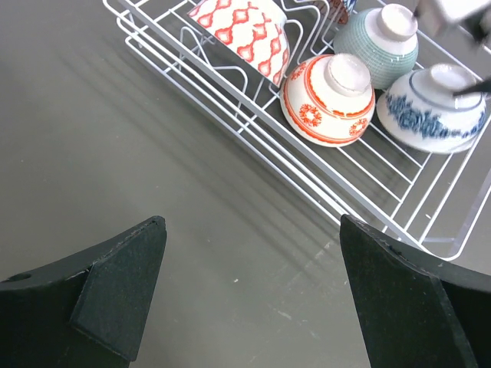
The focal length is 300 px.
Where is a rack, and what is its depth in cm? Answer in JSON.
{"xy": [377, 180], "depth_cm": 37.0}
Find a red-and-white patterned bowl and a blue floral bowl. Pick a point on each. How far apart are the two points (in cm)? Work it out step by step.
Red-and-white patterned bowl: pixel (327, 93), depth: about 31.2 cm
Blue floral bowl: pixel (418, 110), depth: about 31.5 cm
Offset across the image: about 9.9 cm
Depth offset = 31.5 - 31.2 = 0.3 cm
Total distance = sqrt(offset across the image^2 + depth offset^2) = sqrt(9.9^2 + 0.3^2) = 9.9 cm
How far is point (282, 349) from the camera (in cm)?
29.3
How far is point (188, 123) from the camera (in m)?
0.349
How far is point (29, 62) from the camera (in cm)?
33.6
